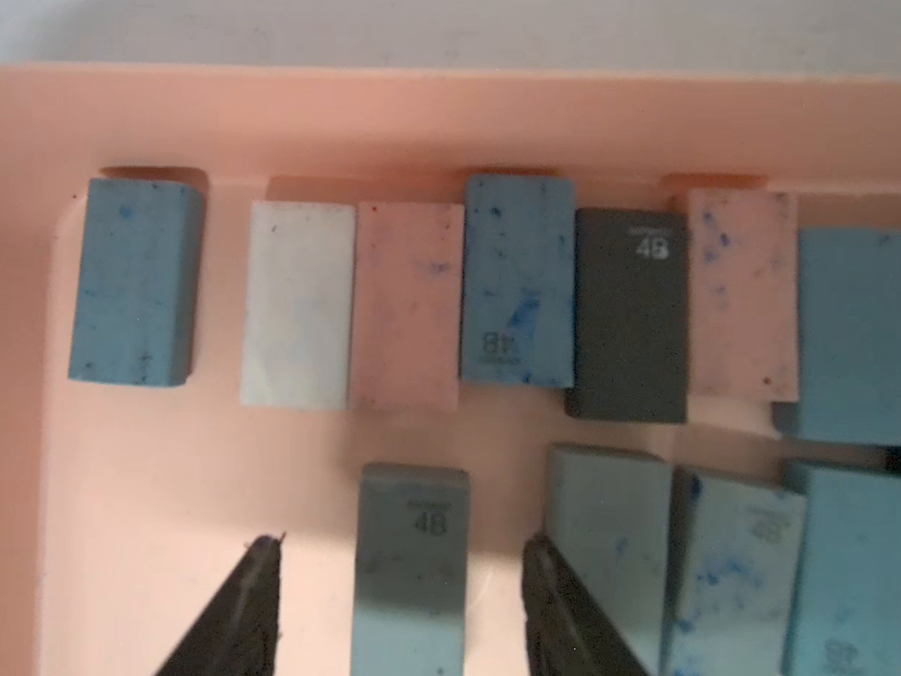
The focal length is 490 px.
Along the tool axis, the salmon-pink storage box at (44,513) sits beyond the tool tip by 2.1 cm.
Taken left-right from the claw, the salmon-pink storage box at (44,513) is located 8.9 cm left.
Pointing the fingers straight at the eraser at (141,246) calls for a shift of 6.1 cm left and 4.5 cm up.
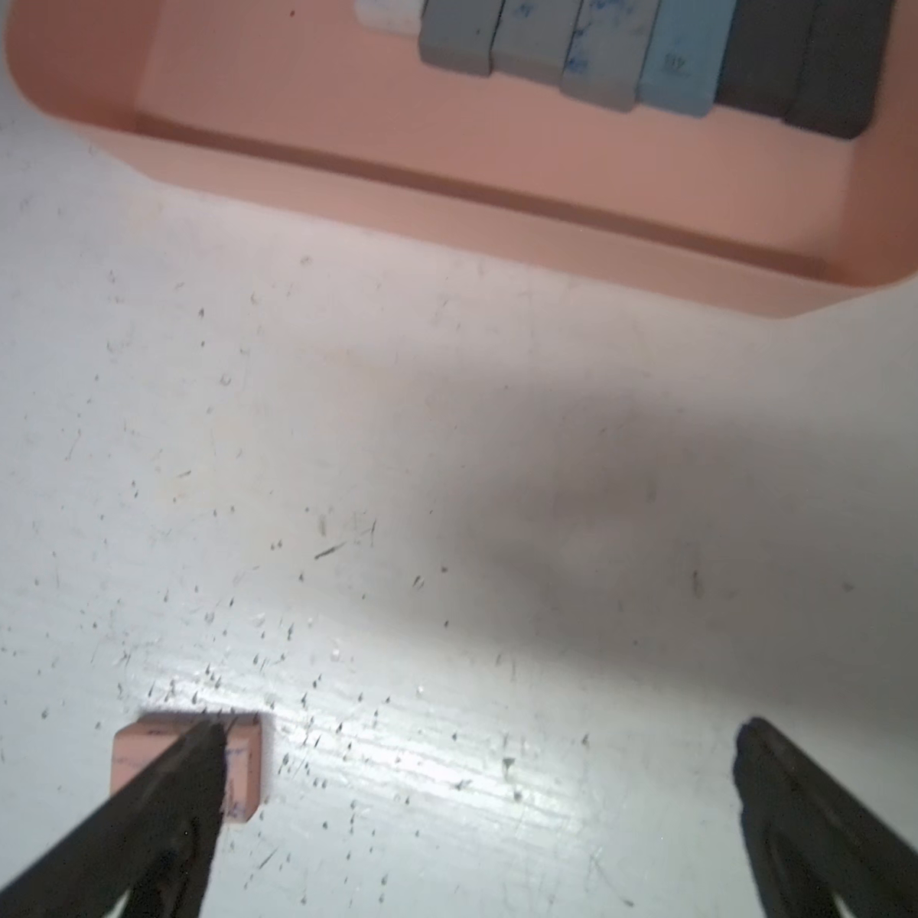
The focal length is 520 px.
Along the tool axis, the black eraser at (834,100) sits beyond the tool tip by 13.6 cm.
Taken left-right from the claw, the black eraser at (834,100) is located 11.4 cm right.
